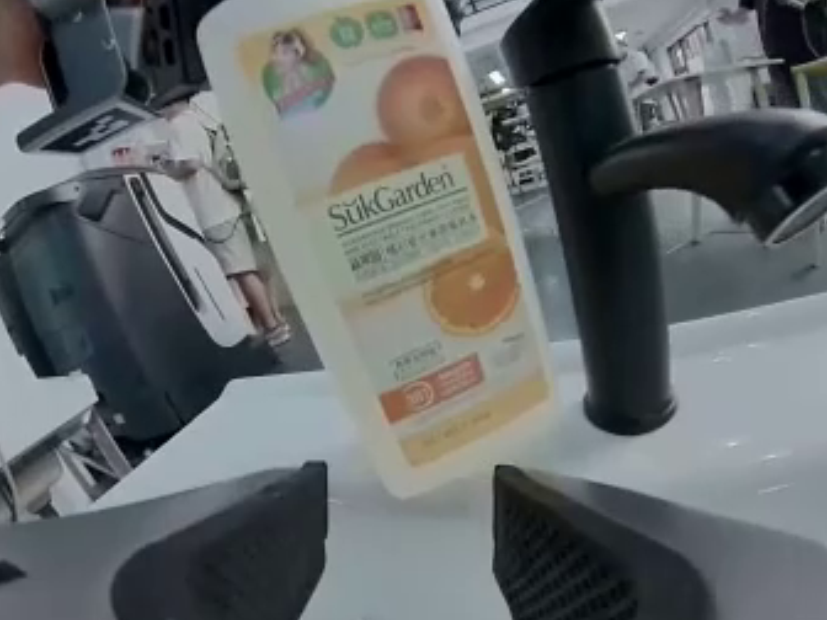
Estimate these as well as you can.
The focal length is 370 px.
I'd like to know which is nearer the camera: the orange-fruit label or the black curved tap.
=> black curved tap
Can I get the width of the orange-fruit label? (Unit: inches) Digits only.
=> 2.9
